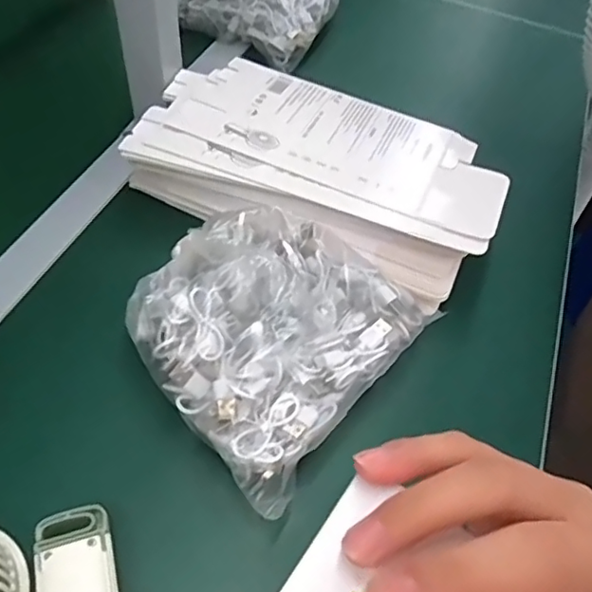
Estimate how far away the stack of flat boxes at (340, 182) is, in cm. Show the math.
Opposite edges: (150, 108), (491, 239)
Real size ≈ 32.3 cm
Apparent size = √((491 - 150)² + (239 - 108)²) = 365 px
Focal length ≈ 580 px
Distance from the camera = focal length × real size / apparent size = 580 × 32.3 / 365 = 51.3 cm
